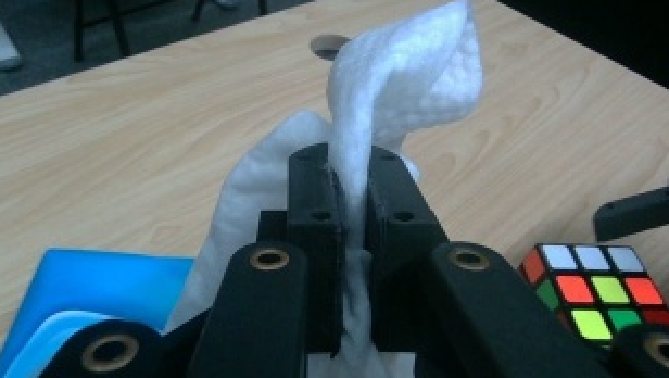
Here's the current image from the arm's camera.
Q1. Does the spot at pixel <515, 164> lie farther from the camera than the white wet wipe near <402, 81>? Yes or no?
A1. Yes.

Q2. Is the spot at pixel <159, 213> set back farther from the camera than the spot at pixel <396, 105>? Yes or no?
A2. Yes.

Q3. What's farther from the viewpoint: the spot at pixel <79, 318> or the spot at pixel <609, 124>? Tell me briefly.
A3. The spot at pixel <609, 124> is more distant.

